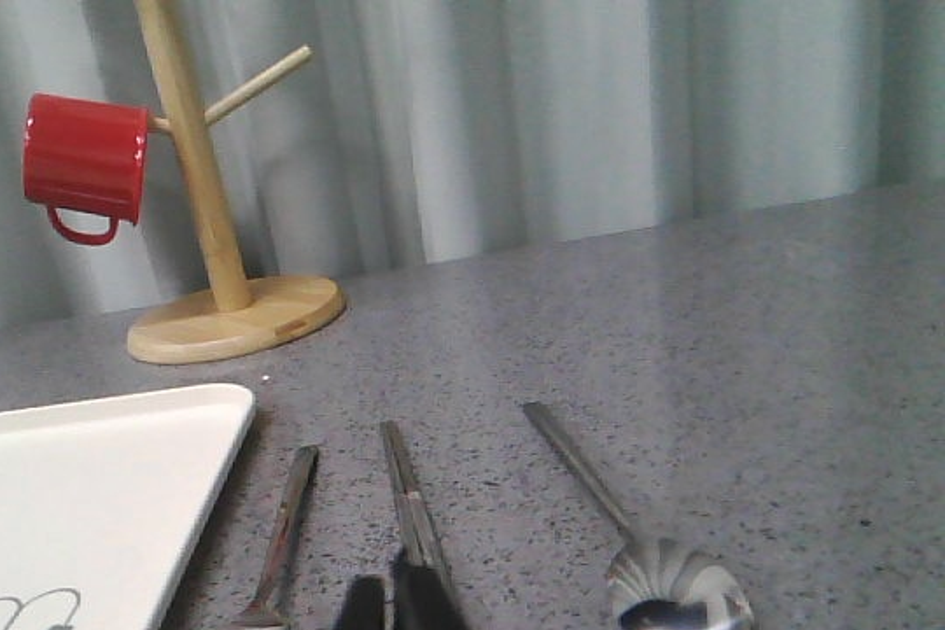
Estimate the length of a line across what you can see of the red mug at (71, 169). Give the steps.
Real span: about 6.7 cm
Endpoints: (23, 163), (143, 180)
Span in pixels = sqrt((143 - 23)^2 + (180 - 163)^2) = 121 px
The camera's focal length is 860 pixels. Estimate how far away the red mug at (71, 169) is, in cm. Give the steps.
Depth = focal length * real span / span in pixels = 860 * 6.7 / 121 = 47.6 cm
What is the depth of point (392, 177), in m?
0.64
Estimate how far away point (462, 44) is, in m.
0.59
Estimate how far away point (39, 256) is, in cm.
69.7
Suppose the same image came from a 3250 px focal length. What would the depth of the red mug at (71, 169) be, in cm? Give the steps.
Depth = focal length * real span / span in pixels = 3250 * 6.7 / 121 = 180.0 cm
